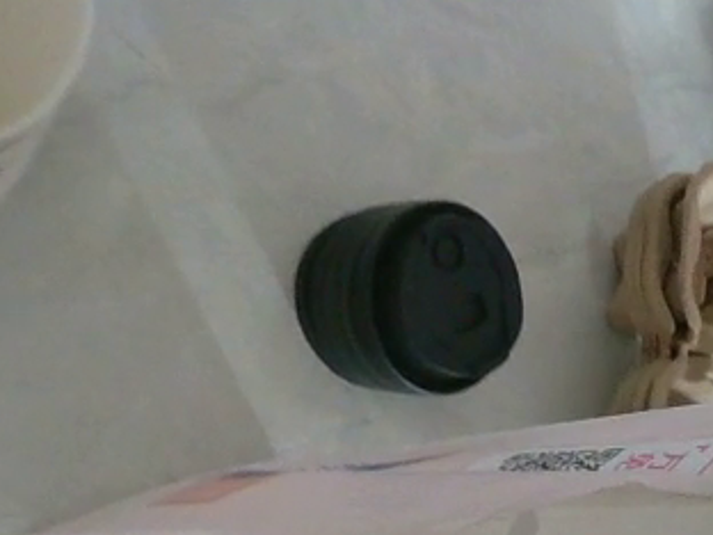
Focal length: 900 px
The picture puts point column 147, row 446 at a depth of 38.1 centimetres.
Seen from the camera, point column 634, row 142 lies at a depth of 57.3 centimetres.
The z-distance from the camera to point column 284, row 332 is 42.4 centimetres.
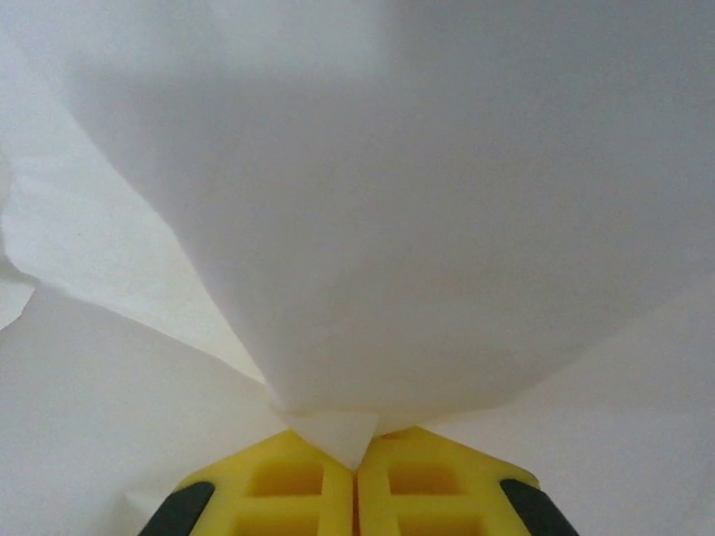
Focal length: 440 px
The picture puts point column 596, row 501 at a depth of 10.9 centimetres.
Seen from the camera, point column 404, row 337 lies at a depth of 9.2 centimetres.
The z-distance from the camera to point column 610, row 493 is 10.8 centimetres.
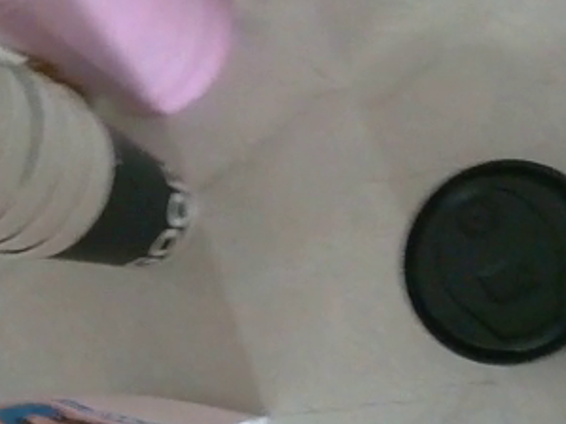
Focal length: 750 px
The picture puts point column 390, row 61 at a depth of 42.2 centimetres.
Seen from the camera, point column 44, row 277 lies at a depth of 50.1 centimetres.
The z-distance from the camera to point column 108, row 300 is 47.1 centimetres.
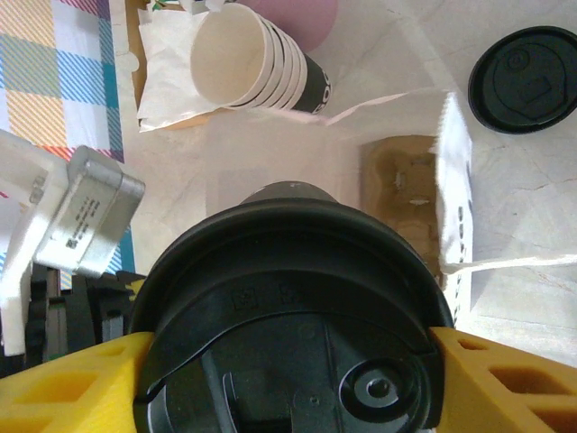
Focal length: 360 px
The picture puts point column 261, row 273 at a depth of 7.4 centimetres.
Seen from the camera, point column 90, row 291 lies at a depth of 16.4 centimetres.
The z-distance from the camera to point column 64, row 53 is 64.4 centimetres.
